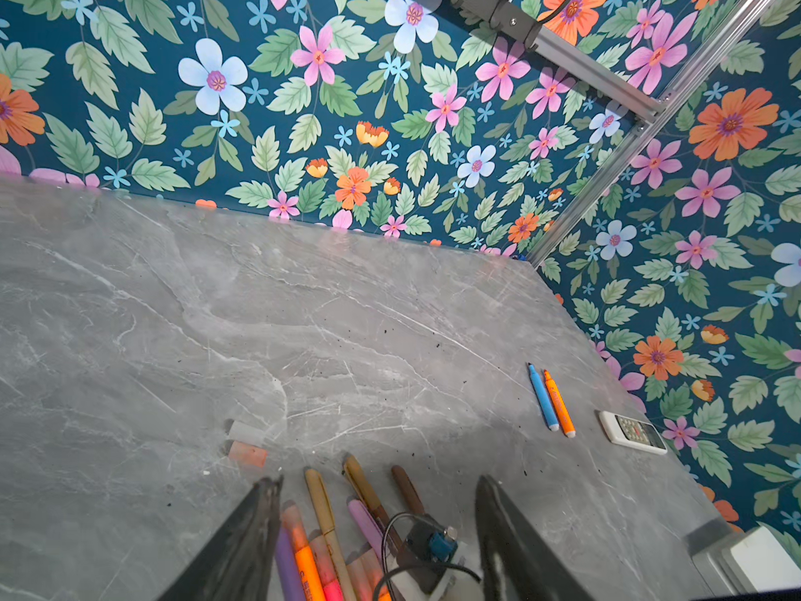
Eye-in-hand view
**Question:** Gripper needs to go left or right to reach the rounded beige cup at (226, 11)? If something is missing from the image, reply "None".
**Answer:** None

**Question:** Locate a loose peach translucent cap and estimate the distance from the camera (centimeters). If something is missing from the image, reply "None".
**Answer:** (249, 454), 33.9 cm

